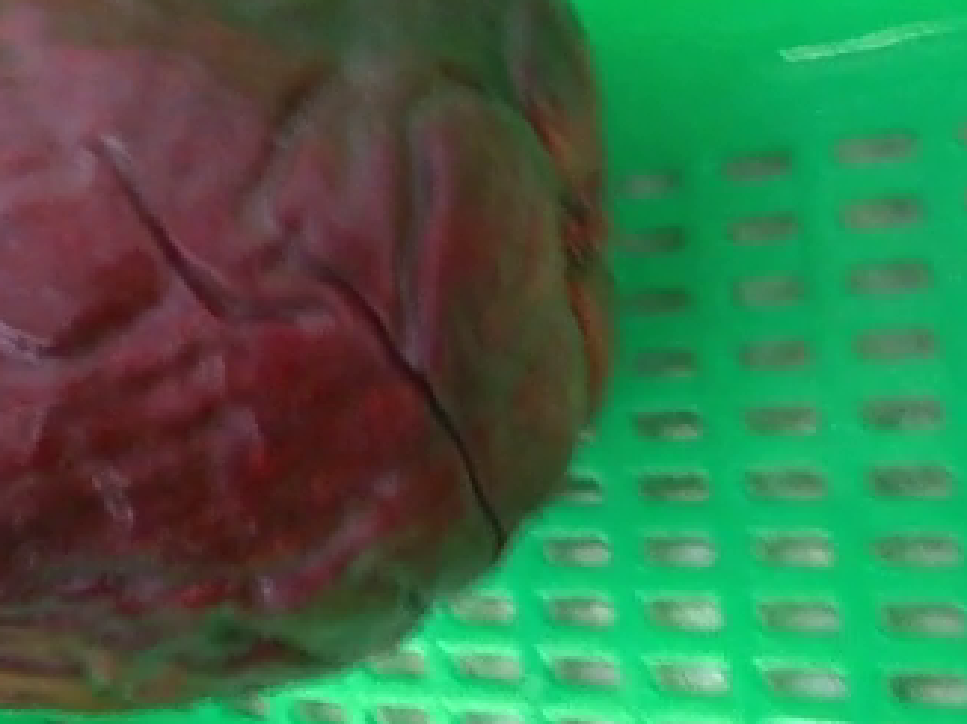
Q: State whether the wrinkled maroon toy food at (158, 333) appears to the left or right of the gripper in the photo.
A: left
Q: As seen in this image, should the gripper go down or up to get clear of the wrinkled maroon toy food at (158, 333)?
A: down
